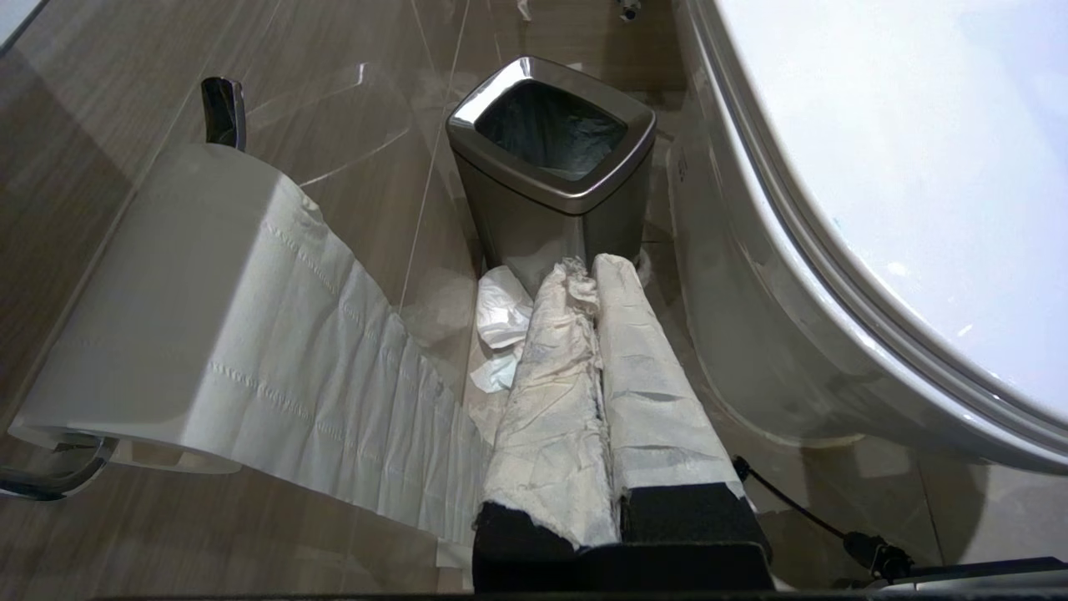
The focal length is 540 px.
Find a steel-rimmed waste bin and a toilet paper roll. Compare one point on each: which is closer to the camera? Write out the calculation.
Steel-rimmed waste bin: pixel (550, 151), depth ~ 75.1 cm
Toilet paper roll: pixel (168, 291), depth ~ 16.8 cm
Depths: 16.8 < 75.1
Closer: toilet paper roll
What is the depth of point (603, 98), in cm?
66.2
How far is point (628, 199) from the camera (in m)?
0.65
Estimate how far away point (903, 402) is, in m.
0.35
